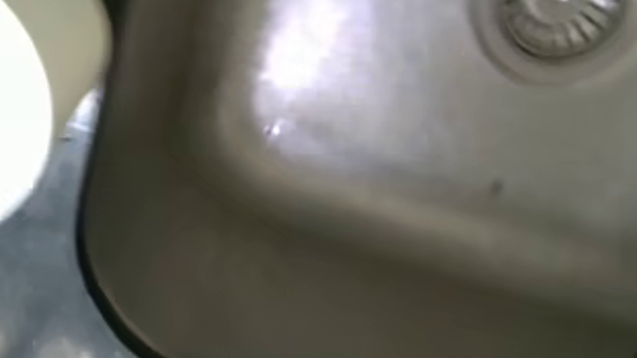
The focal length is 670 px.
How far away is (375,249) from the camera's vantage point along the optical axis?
271 millimetres

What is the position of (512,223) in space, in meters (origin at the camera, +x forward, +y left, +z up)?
(0.274, -0.078, -0.017)

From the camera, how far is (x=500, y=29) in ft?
0.794

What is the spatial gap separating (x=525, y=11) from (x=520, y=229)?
0.088m

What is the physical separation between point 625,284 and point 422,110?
117mm

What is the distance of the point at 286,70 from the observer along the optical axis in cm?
24.7

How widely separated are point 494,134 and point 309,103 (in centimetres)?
7.2

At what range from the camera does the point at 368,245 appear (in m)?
0.270

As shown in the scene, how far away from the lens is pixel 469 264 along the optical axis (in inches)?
10.90

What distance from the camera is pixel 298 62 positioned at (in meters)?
0.246

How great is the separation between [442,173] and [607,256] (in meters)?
0.079

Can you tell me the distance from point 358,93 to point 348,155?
0.025 metres

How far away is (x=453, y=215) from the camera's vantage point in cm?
27.2

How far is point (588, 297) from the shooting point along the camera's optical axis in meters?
0.286

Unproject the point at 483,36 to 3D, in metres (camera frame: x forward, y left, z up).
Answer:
(0.245, -0.060, 0.053)

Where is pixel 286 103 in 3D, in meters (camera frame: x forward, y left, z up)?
(0.253, 0.012, 0.029)

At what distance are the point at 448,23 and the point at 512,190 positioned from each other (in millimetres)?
73

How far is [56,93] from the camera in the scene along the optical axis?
0.528 feet
